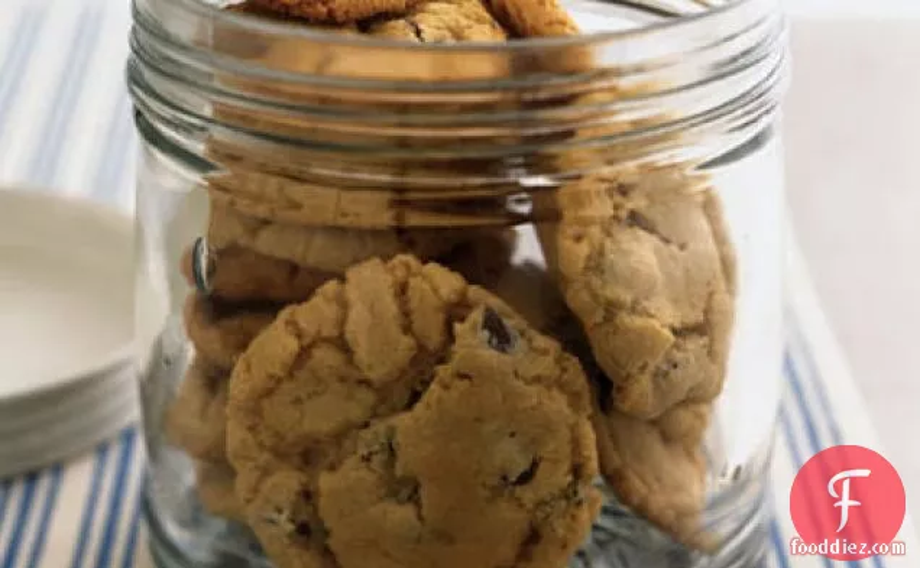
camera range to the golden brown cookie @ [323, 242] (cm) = 50
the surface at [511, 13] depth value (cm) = 52
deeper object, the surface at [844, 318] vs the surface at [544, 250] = surface at [844, 318]
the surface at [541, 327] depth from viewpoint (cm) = 50
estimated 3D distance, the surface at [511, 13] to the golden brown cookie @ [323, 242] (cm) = 7
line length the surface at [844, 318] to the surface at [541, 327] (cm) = 24
